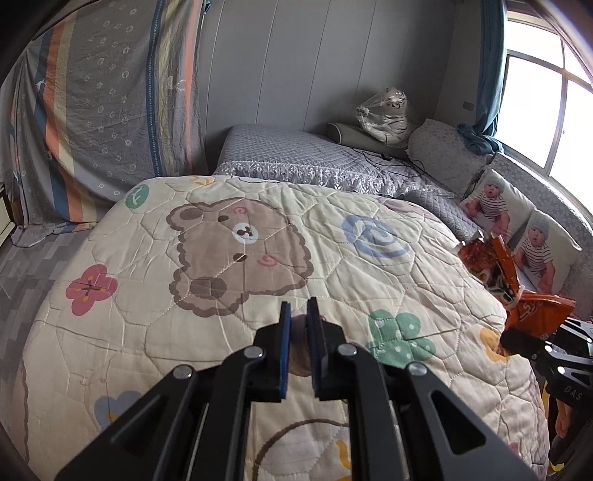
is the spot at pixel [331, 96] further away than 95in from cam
no
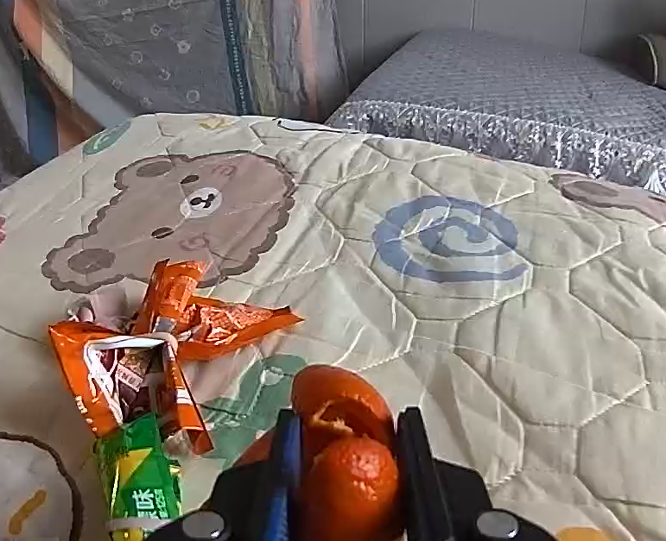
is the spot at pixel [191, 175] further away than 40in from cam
no
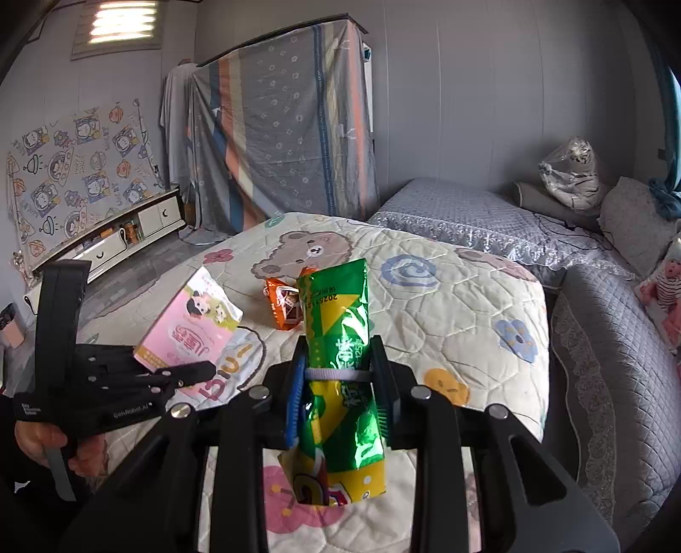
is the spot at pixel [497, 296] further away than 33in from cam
no
